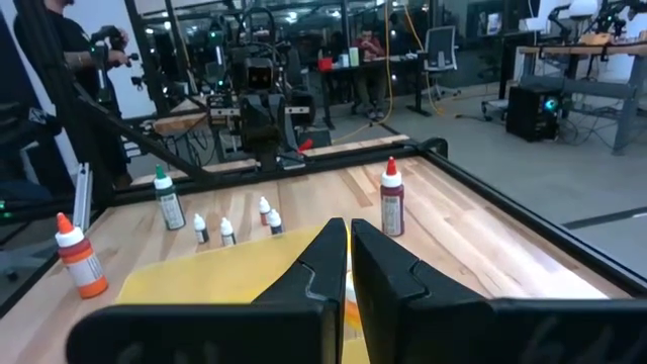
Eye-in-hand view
1. Can u tell how long the orange bottle is
approx. 11.9 cm
